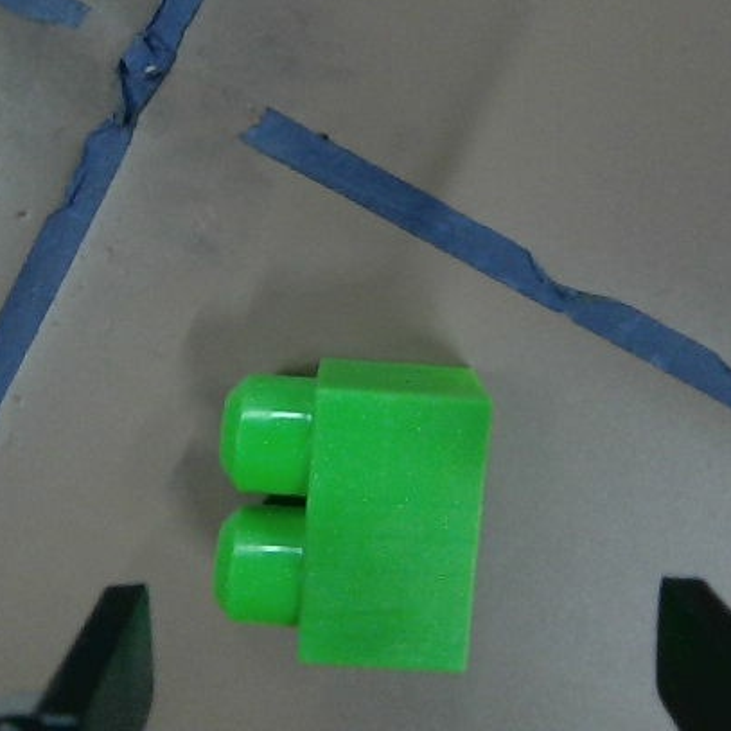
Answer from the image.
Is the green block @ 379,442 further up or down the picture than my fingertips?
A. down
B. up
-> B. up
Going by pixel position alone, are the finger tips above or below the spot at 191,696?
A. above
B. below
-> A. above
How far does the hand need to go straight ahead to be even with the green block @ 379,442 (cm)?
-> 1.6 centimeters
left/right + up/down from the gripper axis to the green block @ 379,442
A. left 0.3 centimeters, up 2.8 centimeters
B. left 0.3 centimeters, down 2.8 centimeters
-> A. left 0.3 centimeters, up 2.8 centimeters
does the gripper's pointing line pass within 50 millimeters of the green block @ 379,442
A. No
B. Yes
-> B. Yes
